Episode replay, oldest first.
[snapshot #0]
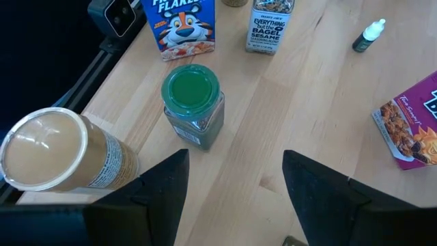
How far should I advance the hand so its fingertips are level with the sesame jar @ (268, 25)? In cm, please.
The gripper's remaining advance to be level with the sesame jar @ (268, 25) is 17.8cm.
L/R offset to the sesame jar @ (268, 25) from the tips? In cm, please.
The left/right displacement of the sesame jar @ (268, 25) relative to the tool tip is 4.7cm right.
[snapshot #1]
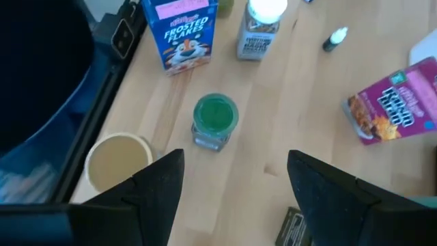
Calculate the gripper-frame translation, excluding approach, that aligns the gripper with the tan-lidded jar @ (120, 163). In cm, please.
Before approaching the tan-lidded jar @ (120, 163), the arm must first move 9.6cm left and 4.7cm down.
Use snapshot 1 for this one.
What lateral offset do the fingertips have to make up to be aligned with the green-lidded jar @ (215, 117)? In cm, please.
The arm's lateral step to align the jaws with the green-lidded jar @ (215, 117) is 1.2cm left.
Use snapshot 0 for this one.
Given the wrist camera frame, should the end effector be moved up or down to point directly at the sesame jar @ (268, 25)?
Going by the hand-eye camera, the hand must shift toward the sesame jar @ (268, 25) up.
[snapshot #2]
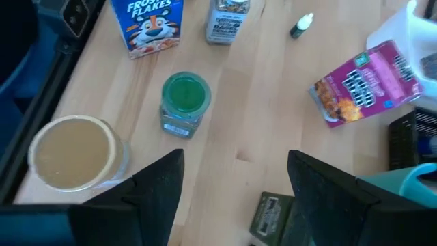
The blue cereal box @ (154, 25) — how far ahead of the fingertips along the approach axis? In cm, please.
The remaining forward travel before the fingers are even with the blue cereal box @ (154, 25) is 18.7cm.
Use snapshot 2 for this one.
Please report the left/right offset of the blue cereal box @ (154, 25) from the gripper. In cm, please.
To line the gripper up with the blue cereal box @ (154, 25), it needs to move 8.5cm left.
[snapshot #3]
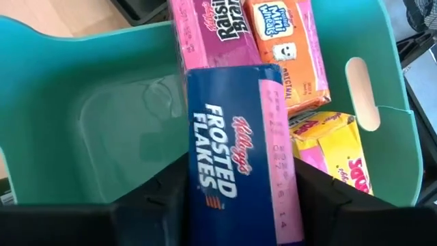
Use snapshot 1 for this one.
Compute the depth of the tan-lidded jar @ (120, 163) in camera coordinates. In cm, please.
The range from the camera to the tan-lidded jar @ (120, 163) is 19.5cm.
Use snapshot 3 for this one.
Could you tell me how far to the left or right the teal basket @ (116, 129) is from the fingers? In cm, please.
I need to move sideways to line up with the teal basket @ (116, 129), and the move is 11.5cm left.
